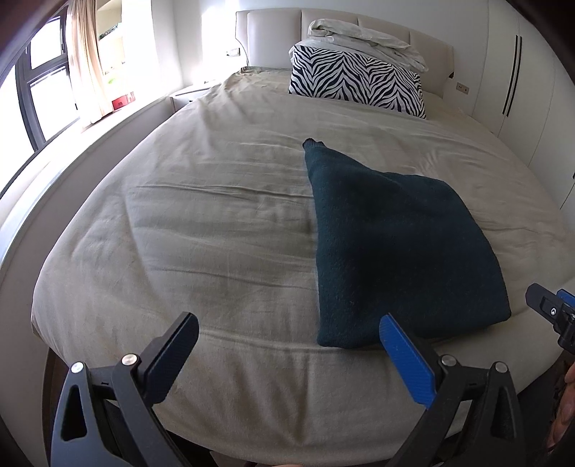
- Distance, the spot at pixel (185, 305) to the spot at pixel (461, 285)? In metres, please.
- That's roughly 0.282 metres.
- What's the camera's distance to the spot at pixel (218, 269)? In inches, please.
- The camera is 8.7 inches from the spot at pixel (218, 269).
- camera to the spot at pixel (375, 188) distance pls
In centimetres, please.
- The depth is 25.2 centimetres.
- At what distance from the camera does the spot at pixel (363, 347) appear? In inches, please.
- Close to 6.8 inches.
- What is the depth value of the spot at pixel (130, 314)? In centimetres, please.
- It's 18.1 centimetres away.
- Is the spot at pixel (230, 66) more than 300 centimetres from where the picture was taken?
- No
